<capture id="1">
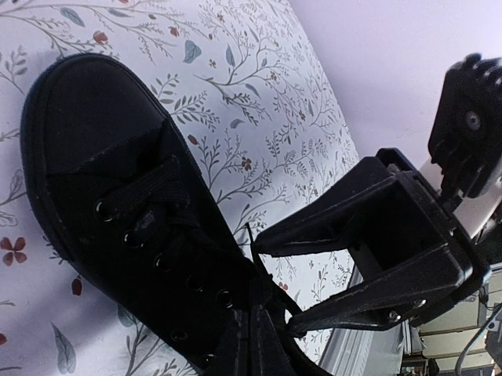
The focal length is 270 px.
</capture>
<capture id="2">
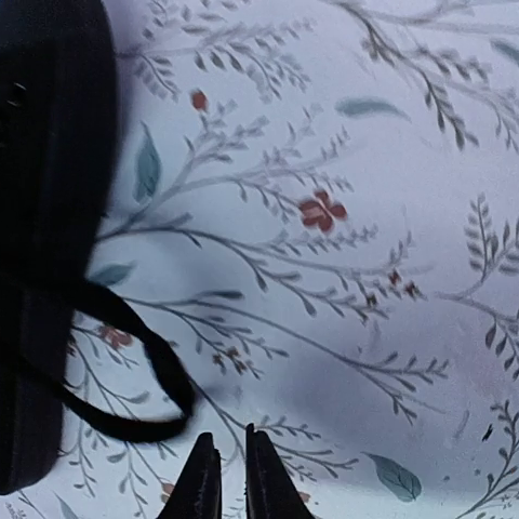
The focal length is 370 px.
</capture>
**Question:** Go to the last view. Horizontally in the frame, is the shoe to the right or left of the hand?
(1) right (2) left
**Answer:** (2) left

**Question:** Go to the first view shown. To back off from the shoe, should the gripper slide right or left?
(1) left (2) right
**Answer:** (2) right

